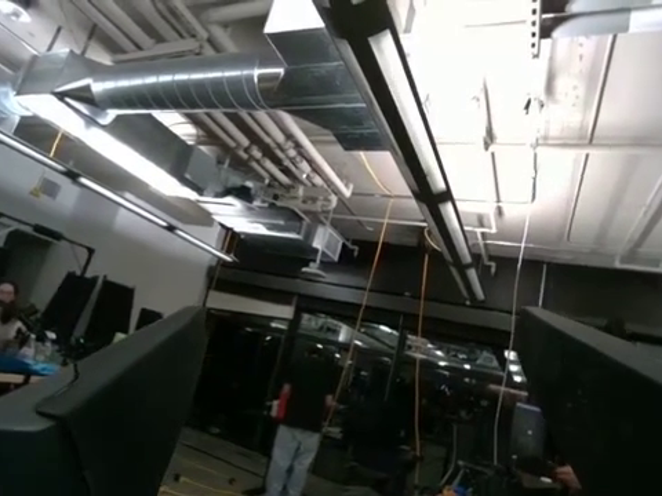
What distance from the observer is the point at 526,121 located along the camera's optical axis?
9.487 feet

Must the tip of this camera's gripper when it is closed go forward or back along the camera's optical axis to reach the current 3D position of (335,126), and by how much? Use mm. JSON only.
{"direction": "forward", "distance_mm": 2183}

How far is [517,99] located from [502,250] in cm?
245.4

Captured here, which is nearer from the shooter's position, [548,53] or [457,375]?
[548,53]

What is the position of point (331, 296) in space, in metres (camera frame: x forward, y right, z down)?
(5.230, 0.004, 0.572)

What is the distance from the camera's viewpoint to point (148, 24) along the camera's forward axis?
8.337 feet

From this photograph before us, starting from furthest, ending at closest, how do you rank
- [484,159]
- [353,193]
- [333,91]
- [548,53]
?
1. [353,193]
2. [484,159]
3. [548,53]
4. [333,91]

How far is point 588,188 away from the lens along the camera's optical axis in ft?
11.191

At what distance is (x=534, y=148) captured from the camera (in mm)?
3020

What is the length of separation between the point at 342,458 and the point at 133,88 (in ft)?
12.692

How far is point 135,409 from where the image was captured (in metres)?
0.074

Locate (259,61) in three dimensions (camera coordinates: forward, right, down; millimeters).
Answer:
(2126, -339, -889)

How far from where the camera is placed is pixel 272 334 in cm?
526.2

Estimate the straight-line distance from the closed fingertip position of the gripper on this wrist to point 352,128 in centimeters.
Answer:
223.9

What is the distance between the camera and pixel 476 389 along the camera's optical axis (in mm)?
4393

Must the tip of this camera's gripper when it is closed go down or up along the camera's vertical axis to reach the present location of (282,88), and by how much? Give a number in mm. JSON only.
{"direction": "up", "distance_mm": 767}

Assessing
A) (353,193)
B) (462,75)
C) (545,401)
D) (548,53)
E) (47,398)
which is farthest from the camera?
(353,193)

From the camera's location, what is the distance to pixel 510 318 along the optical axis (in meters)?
4.618

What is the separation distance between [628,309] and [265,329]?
3.818 meters

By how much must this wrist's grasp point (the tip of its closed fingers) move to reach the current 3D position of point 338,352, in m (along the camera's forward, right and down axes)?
(4.888, 0.073, 1.145)

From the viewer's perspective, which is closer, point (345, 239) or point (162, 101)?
point (162, 101)

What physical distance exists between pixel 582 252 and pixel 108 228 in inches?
187.82

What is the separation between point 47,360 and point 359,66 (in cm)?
283.5

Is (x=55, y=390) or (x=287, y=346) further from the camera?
(x=287, y=346)

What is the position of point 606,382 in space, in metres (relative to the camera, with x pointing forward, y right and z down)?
(0.078, 0.048, 0.023)

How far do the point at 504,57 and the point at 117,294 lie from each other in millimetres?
3584

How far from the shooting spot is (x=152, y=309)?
4.754 meters
